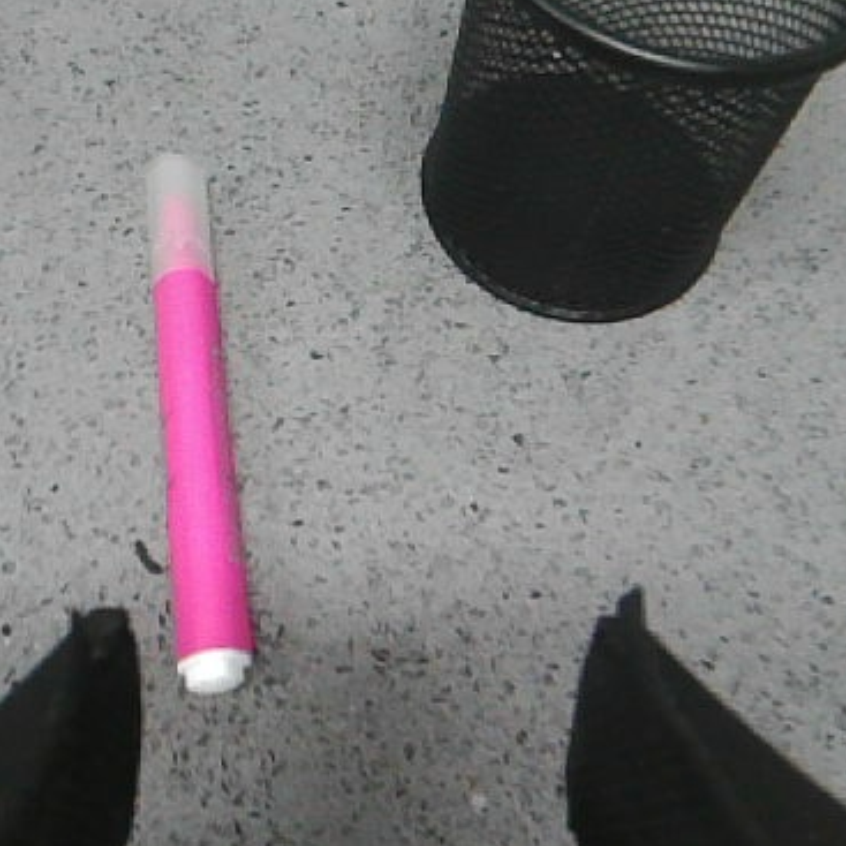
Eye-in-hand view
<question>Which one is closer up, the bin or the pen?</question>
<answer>From the camera's viewpoint, the closer of the bin and the pen is the bin.</answer>
